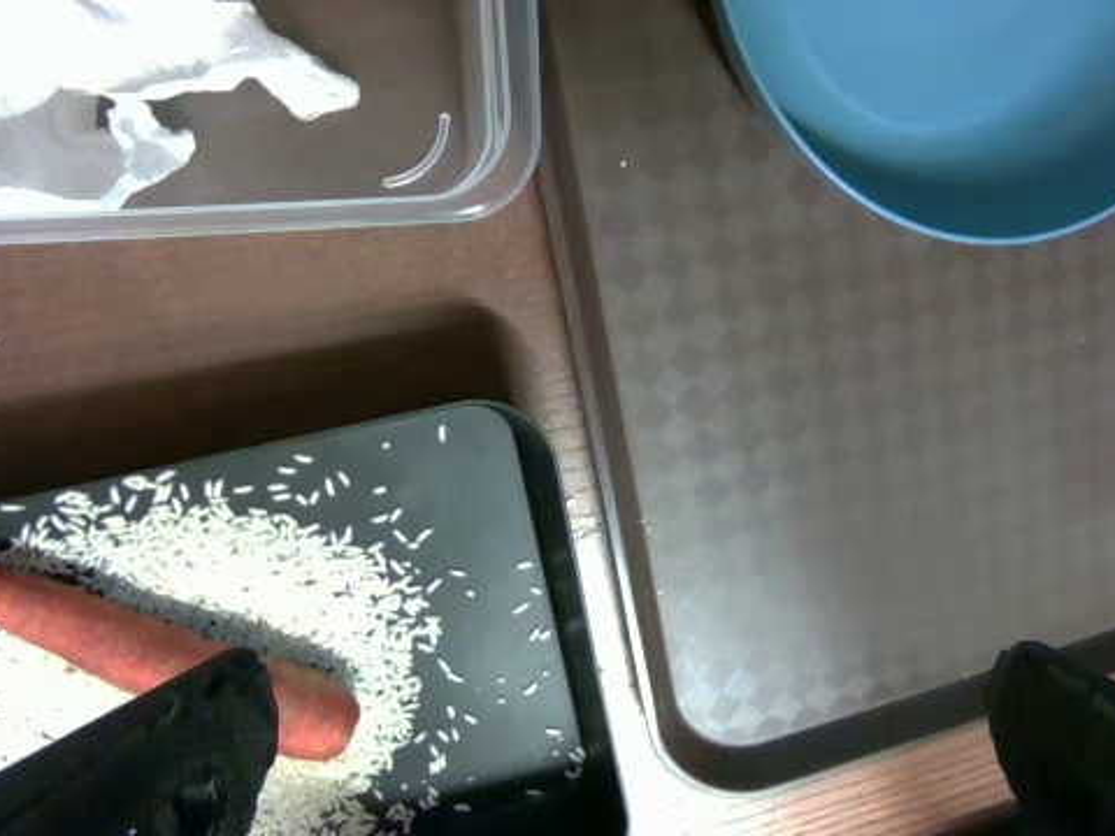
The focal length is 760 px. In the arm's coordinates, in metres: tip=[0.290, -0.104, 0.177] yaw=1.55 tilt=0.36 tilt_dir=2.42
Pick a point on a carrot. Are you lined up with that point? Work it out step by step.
Carrot: pixel (133, 651)
Going straight down, the gripper lands at: (503, 421)
Error right in the image ≈ -0.122 m
Error up in the image ≈ -0.070 m
Image right, in the arm's axes = (cos(yaw), sin(yaw)) = (cos(1.55), sin(1.55)) = (0.021, 1.000)
Image up, in the arm's axes = (-sin(yaw), cos(yaw)) = (-1.000, 0.021)
Move = error right * image right + error up * image up = -0.122 * (0.021, 1.000) + (-0.070) * (-1.000, 0.021) = (0.067, -0.123) m
Goal = tip + move = (0.290, -0.104) + (0.067, -0.123) = (0.357, -0.227) m
Length of the move = sqrt(0.067^2 + (-0.123)^2) = 0.140 m
Lined up (within 0.02 m)? 0.140 >= 0.02, so no
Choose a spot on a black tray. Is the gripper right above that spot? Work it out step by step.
Black tray: pixel (477, 460)
Going straight down, the gripper lands at: (503, 421)
Error right in the image ≈ -0.009 m
Error up in the image ≈ -0.014 m
Image right, in the arm's axes = (cos(yaw), sin(yaw)) = (cos(1.55), sin(1.55)) = (0.021, 1.000)
Image up, in the arm's axes = (-sin(yaw), cos(yaw)) = (-1.000, 0.021)
Move = error right * image right + error up * image up = -0.009 * (0.021, 1.000) + (-0.014) * (-1.000, 0.021) = (0.014, -0.009) m
Goal = tip + move = (0.290, -0.104) + (0.014, -0.009) = (0.304, -0.113) m
Length of the move = sqrt(0.014^2 + (-0.009)^2) = 0.017 m
Lined up (within 0.02 m)? 0.017 < 0.02, so yes
